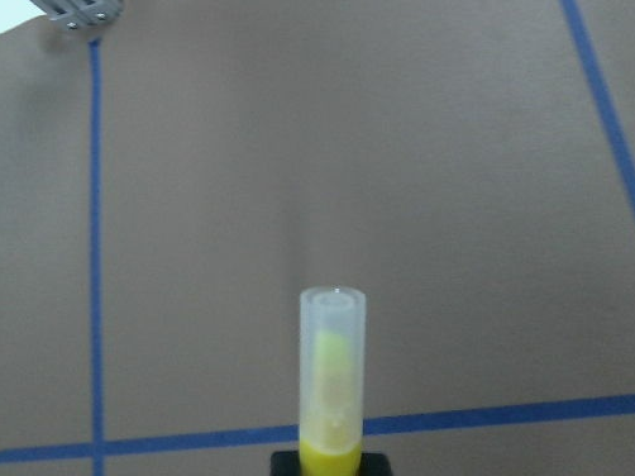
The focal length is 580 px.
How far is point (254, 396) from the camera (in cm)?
40.7
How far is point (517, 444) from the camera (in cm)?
33.8
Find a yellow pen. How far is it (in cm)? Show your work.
Location: (332, 312)
Endpoints: (300, 381), (362, 382)
Size in the image = √((362 - 300)² + (382 - 381)²) = 62 px
True size ≈ 1.9 cm
Depth = focal length · true size / size in the image = 580 · 1.9 / 62 = 17.8 cm
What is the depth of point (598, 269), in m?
0.35
